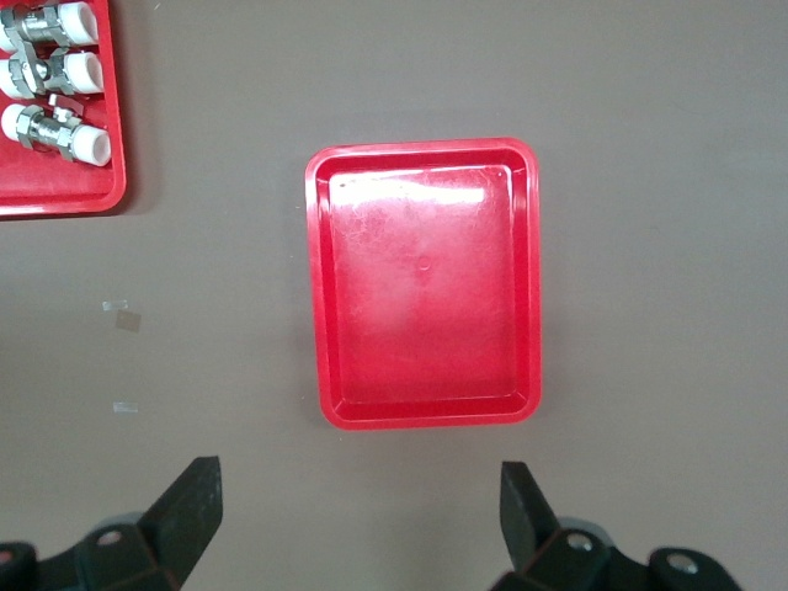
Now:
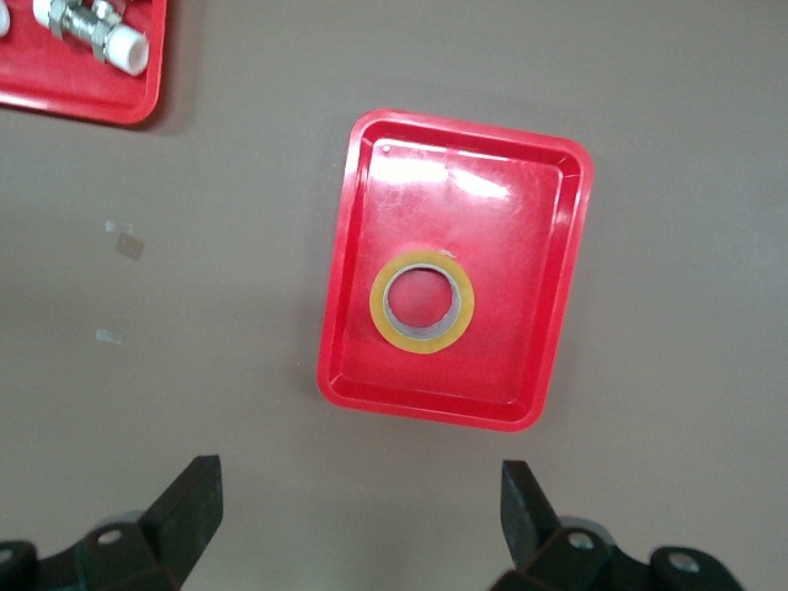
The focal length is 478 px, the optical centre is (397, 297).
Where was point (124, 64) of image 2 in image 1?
[91, 158]
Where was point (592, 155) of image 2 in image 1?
[534, 146]
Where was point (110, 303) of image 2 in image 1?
[120, 376]
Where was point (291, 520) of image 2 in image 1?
[326, 547]
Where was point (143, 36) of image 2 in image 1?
[103, 130]
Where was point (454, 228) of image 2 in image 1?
[421, 241]
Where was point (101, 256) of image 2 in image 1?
[104, 335]
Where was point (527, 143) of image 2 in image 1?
[469, 149]
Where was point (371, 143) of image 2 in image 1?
[326, 180]
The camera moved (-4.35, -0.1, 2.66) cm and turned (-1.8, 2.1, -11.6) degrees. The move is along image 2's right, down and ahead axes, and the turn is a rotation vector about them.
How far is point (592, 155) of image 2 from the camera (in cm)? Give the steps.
Same point in image 1: (534, 146)
Lens distortion: small
Without the rotation = (534, 146) rotated by (1.8, -2.1, 11.6) degrees = (545, 160)
Parallax in x = 545 - 592 = -47 px
Pixels from centre = 545 - 397 = 148 px
Depth = (focal length * move right - pixels from centre * move ahead) / parallax = (478 * (-4.35) - 148 * 2.66) / (-47) = (-2079.3 - 393.68) / (-47) = -2472.98 / (-47) = 52.6 cm
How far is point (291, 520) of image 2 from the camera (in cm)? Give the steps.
Same point in image 1: (326, 547)
Lens distortion: small
Without the rotation = (326, 547) rotated by (1.8, -2.1, 11.6) degrees = (262, 509)
Parallax in x = 262 - 291 = -29 px
Pixels from centre = 262 - 397 = -135 px
Depth = (focal length * move right - pixels from centre * move ahead) / parallax = (478 * (-4.35) - (-135) * 2.66) / (-29) = (-2079.3 - (-359.1)) / (-29) = -1720.2 / (-29) = 59.3 cm
